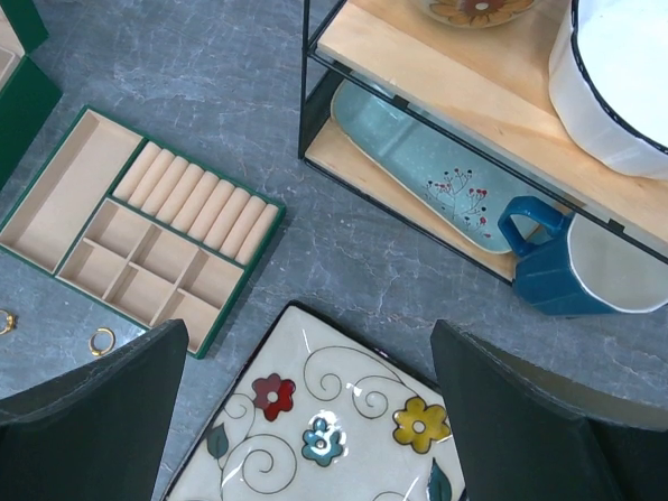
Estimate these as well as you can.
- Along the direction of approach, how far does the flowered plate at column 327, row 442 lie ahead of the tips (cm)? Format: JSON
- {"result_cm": 4.9}
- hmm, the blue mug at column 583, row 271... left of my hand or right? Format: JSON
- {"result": "right"}
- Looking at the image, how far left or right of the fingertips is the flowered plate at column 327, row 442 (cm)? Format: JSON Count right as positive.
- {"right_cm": 1.4}
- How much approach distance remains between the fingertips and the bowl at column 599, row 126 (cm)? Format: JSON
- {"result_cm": 12.5}
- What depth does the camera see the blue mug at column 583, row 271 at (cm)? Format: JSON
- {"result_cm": 28.9}
